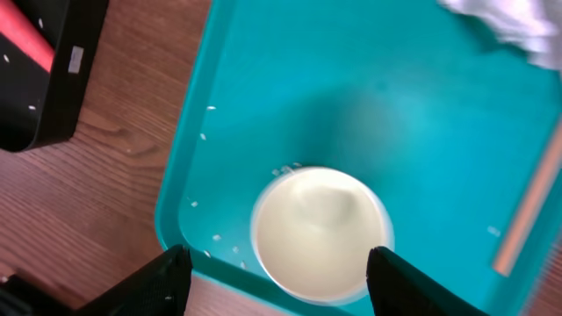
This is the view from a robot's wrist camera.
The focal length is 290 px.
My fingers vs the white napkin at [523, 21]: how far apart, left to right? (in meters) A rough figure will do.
0.16 meters right, approximately.

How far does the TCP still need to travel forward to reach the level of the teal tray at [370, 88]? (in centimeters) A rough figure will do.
16 centimeters.

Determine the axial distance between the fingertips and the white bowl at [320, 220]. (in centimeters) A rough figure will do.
13 centimeters.

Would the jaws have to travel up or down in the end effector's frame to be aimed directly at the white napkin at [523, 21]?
Move up.

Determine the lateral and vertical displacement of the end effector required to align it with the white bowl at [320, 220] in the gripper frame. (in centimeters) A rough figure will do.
Go 3 centimeters right and 8 centimeters down.

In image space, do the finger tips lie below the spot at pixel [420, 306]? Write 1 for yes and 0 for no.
0.

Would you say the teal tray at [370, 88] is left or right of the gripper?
Right, judging by the image.

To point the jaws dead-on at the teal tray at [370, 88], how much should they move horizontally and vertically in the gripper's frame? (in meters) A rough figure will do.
It's 0.07 meters right and 0.03 meters up.

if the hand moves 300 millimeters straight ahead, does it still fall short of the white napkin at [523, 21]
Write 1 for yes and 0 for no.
0

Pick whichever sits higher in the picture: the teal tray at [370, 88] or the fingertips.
The teal tray at [370, 88] is higher in the picture.

